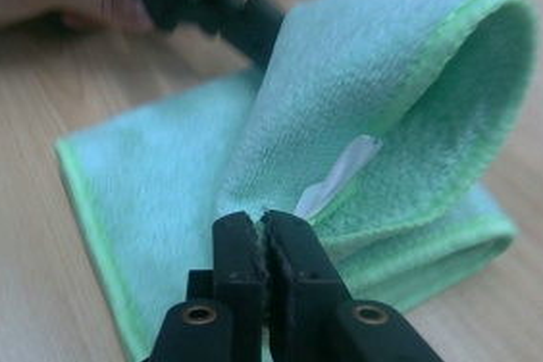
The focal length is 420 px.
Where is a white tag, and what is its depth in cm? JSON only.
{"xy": [361, 151], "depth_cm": 10.2}
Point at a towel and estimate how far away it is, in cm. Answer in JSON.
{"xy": [399, 74], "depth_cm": 8.8}
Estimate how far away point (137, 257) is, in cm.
15.1
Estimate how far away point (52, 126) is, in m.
0.199
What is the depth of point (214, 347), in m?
0.063
